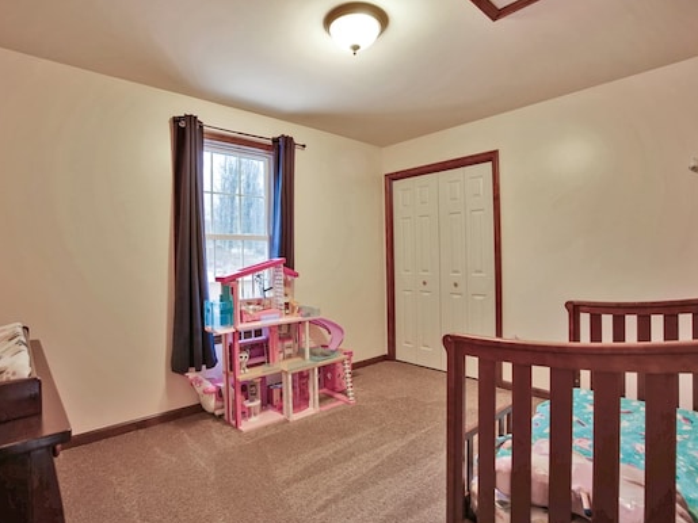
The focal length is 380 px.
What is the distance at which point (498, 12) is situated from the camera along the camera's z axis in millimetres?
1880

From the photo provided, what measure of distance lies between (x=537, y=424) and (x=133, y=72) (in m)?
2.99

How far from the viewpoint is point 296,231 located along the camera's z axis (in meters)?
3.45

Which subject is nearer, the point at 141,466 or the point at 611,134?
the point at 141,466

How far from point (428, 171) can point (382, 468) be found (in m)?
2.79

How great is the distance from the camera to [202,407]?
2.82 m

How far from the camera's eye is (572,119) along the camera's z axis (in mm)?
2927

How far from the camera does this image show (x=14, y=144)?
2142 mm

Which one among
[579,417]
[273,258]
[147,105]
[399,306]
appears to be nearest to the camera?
[579,417]

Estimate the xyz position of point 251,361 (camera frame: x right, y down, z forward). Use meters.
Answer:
(-0.76, 0.77, 2.88)

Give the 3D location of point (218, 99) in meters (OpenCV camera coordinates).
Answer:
(-1.00, -1.24, 2.88)

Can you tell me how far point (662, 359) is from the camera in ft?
2.91

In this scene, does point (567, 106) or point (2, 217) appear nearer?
point (2, 217)

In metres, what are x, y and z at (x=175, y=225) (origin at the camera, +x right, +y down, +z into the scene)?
(-1.27, -0.26, 2.72)

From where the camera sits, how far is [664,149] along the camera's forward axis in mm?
2544

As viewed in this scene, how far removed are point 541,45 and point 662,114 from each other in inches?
41.4

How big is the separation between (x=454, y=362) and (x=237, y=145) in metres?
2.62

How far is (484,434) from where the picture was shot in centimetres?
111

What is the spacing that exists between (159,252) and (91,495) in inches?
58.4

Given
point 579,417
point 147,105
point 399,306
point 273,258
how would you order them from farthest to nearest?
point 399,306, point 273,258, point 147,105, point 579,417

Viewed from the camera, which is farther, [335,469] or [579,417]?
[335,469]

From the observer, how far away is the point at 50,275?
2251 millimetres

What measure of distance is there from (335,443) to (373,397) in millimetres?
828
